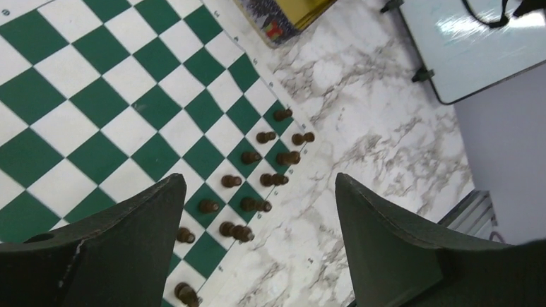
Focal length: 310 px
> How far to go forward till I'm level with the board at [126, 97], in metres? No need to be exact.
0.15 metres
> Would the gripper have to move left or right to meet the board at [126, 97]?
Left
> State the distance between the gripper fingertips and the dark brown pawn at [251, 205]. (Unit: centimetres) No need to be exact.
21 centimetres
